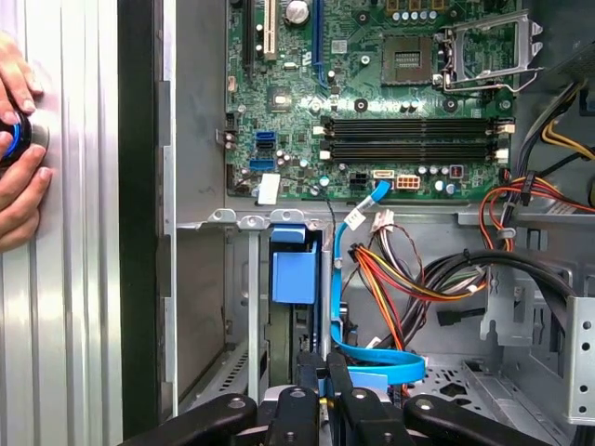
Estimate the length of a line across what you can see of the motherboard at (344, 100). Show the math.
Actual size: about 24.6 cm
Endpoints: (226, 100), (513, 100)
Size in the image = 513 - 226 = 287 px
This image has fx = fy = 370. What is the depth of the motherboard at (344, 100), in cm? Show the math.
Depth = focal length * actual size / size in the image = 370 * 24.6 / 287 = 31.7 cm
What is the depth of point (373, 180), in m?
0.319
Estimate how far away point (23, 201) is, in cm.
35.4
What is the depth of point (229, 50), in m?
0.330
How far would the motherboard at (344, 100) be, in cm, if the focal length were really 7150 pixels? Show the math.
Depth = focal length * actual size / size in the image = 7150 * 24.6 / 287 = 612.9 cm
